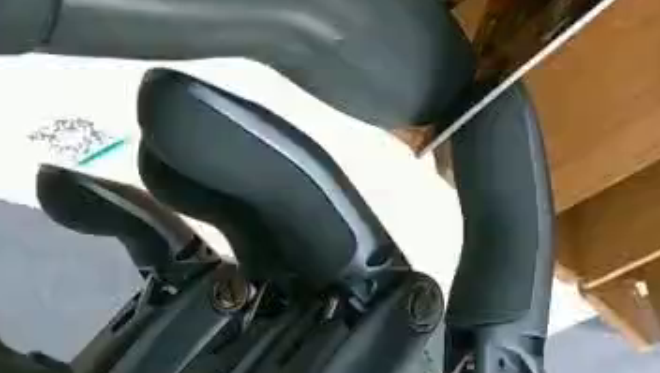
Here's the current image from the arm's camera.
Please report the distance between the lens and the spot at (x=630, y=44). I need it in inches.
6.4
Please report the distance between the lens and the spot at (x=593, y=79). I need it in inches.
6.6
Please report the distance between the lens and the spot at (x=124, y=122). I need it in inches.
10.4
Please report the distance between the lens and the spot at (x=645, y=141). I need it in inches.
6.6
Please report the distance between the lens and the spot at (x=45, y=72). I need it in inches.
9.3
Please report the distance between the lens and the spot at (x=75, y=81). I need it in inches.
9.5
